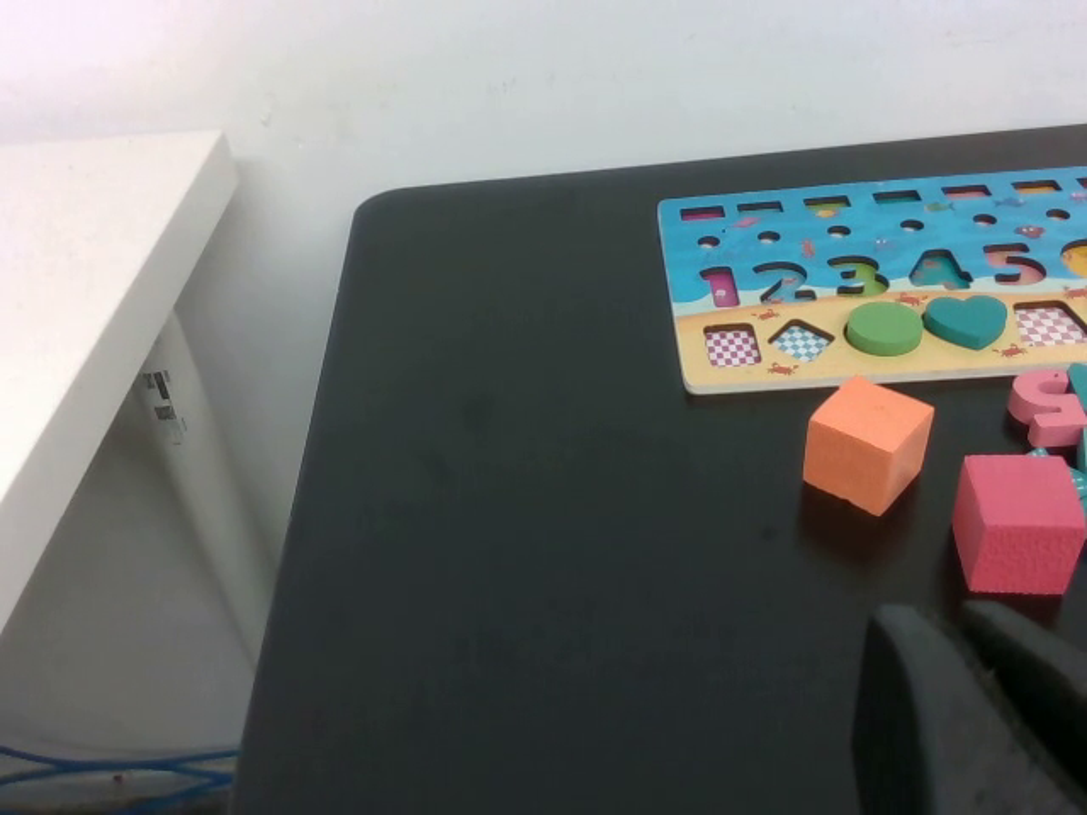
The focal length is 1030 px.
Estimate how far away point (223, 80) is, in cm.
63.8
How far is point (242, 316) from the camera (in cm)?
74.1
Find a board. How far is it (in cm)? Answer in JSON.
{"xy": [771, 267], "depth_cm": 55.5}
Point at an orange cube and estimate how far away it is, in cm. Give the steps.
Position in the image: (867, 445)
Opposite edges: (809, 422), (919, 466)
Apparent size = √((919 − 809)² + (466 − 422)²) = 118 px
Real size ≈ 4.8 cm
Depth = focal length × real size ÷ apparent size = 1030 × 4.8 ÷ 118 = 41.9 cm
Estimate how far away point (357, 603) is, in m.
0.385
